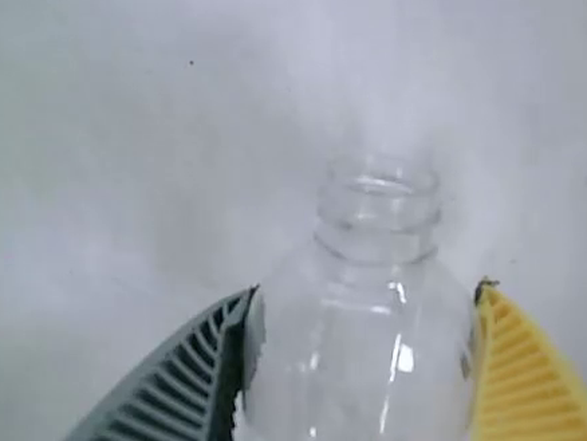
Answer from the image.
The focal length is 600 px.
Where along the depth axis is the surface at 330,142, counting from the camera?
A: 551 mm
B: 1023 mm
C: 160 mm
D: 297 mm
C
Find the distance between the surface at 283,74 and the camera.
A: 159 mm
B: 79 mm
A
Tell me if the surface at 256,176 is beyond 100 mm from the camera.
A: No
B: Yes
B
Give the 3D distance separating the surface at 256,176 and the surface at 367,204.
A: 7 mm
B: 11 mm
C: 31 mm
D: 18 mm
C
